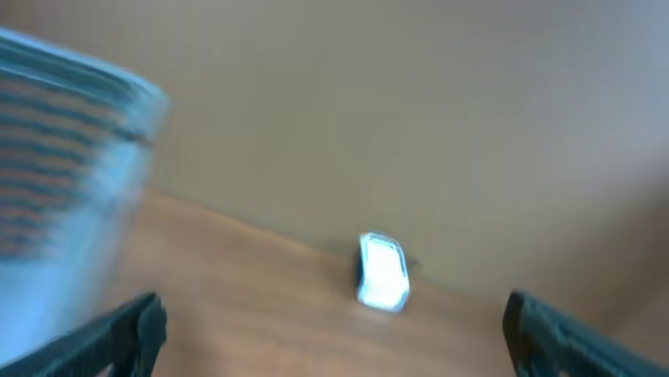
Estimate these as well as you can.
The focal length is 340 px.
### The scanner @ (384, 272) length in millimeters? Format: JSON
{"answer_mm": 146}

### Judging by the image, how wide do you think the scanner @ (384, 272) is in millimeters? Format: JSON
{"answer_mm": 98}

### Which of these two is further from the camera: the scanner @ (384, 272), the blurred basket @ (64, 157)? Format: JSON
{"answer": "scanner"}

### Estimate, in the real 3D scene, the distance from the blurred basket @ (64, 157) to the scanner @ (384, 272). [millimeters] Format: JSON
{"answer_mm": 511}

